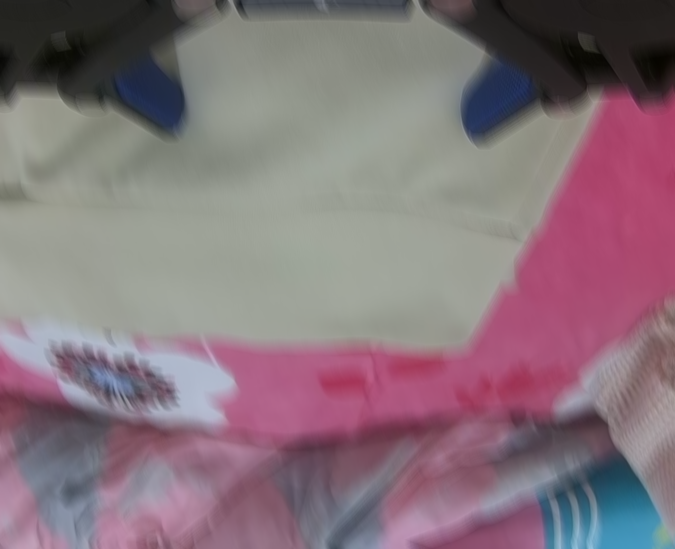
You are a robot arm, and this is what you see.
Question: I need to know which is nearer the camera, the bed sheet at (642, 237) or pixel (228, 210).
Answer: pixel (228, 210)

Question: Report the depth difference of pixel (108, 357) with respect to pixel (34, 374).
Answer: -53 mm

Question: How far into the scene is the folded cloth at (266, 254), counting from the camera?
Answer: 181 mm

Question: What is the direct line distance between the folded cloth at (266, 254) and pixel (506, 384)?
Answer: 329 mm

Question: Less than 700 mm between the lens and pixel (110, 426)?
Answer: yes

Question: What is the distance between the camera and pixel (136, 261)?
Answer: 179 mm

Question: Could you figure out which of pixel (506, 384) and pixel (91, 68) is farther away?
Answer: pixel (506, 384)

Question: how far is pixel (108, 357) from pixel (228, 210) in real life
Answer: 253 mm

